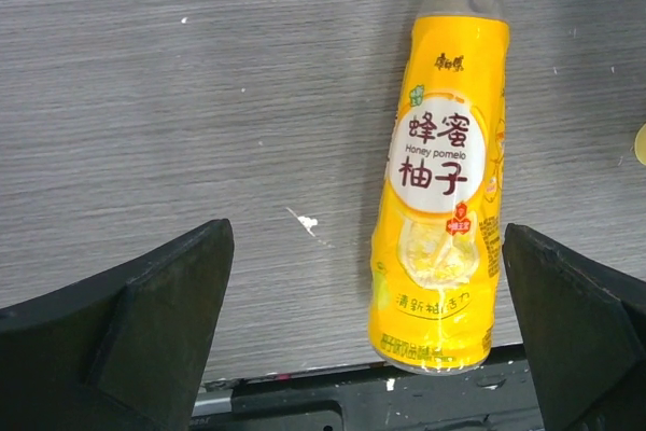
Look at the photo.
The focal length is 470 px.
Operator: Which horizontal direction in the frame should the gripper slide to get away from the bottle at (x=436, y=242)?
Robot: Left.
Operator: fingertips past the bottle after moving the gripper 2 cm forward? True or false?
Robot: False.
